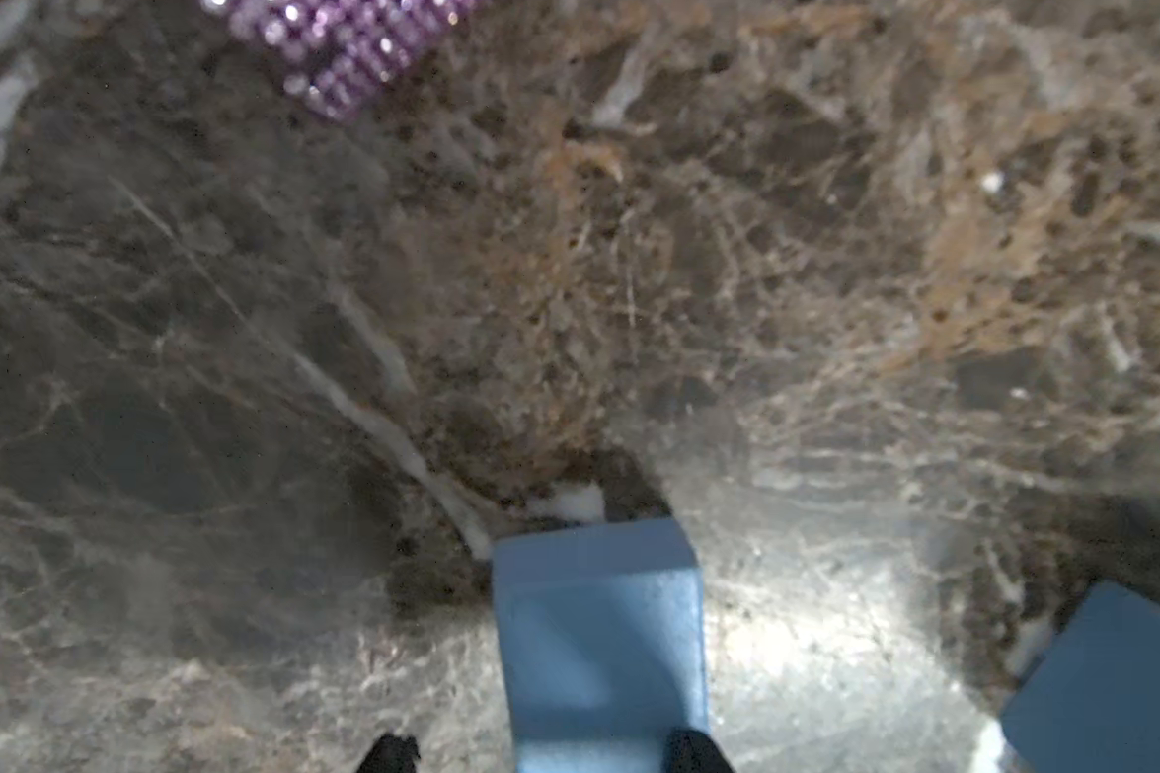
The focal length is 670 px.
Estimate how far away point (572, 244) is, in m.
0.093
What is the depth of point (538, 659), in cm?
9.2
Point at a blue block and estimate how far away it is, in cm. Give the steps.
Position in the image: (595, 592)
Opposite edges: (515, 746), (706, 722)
Apparent span = √((706 − 515)² + (746 − 722)²) = 193 px
True span ≈ 2.7 cm
Depth = focal length × true span ÷ apparent span = 670 × 2.7 ÷ 193 = 9.4 cm
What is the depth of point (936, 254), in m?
0.093
